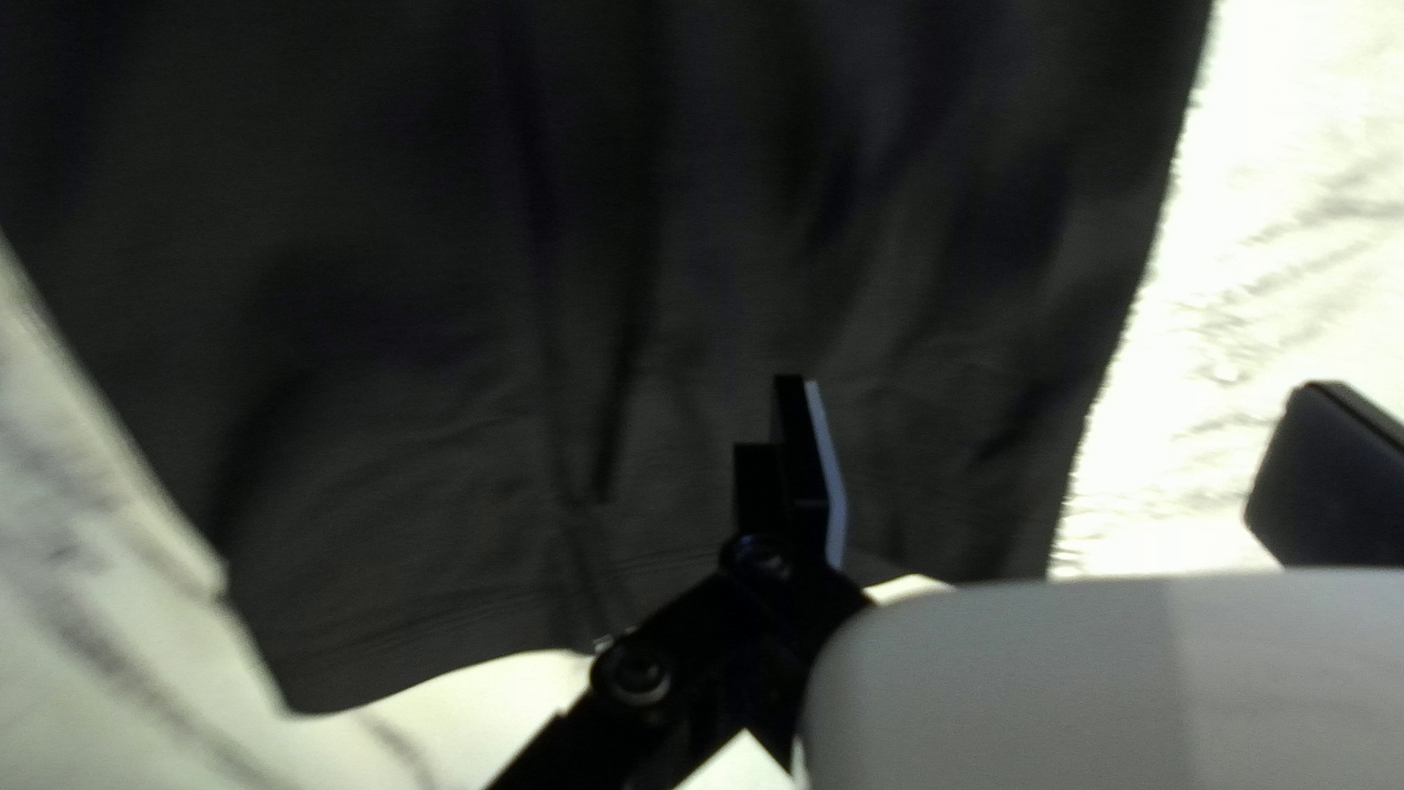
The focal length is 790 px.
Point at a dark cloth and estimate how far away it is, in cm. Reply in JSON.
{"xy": [441, 242], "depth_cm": 16.2}
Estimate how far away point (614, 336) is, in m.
0.180
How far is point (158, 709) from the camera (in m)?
0.244
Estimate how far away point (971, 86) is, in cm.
15.9
